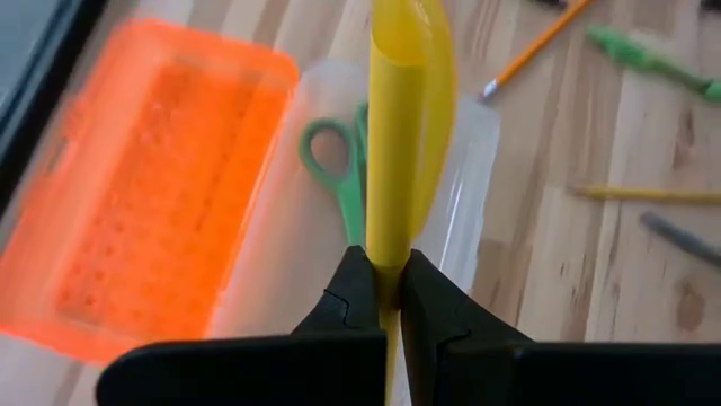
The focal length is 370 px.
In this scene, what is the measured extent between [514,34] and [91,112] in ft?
1.038

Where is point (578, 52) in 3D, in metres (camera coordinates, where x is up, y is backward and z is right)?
(0.120, -0.282, 0.168)

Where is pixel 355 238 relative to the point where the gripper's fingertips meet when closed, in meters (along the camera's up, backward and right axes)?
(-0.002, -0.130, -0.015)

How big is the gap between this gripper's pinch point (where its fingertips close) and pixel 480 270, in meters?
0.157

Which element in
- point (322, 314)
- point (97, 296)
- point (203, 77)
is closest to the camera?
point (322, 314)

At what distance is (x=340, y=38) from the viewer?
285mm

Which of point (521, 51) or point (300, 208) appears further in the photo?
point (521, 51)

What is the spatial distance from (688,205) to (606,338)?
114mm

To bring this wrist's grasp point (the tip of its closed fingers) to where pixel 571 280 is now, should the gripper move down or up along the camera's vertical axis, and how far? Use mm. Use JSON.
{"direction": "down", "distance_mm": 31}

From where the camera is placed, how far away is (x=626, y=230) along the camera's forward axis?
25.2 centimetres

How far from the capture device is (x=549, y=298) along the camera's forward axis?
243 millimetres

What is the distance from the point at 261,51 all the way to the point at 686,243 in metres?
0.318

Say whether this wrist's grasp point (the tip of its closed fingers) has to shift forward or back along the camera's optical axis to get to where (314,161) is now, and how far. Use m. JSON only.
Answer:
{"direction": "forward", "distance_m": 0.139}

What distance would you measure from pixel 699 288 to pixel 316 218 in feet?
0.865

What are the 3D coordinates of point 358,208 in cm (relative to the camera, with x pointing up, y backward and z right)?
(-0.1, -24.1, -0.3)

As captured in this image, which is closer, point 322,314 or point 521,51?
point 322,314

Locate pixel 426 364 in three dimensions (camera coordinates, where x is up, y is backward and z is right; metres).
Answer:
(-0.031, -0.070, 0.012)

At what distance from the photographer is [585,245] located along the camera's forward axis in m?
0.251

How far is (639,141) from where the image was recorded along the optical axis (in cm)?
26.6

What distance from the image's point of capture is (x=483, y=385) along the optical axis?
4.6cm

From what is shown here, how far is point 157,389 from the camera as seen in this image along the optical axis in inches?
1.37

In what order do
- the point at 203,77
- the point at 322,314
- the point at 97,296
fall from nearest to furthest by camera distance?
1. the point at 322,314
2. the point at 97,296
3. the point at 203,77

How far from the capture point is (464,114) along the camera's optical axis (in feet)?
0.883

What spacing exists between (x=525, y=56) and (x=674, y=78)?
0.116 m

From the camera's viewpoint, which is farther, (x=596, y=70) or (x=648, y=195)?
(x=596, y=70)

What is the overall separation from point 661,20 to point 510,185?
0.189 metres

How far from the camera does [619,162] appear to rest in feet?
0.862
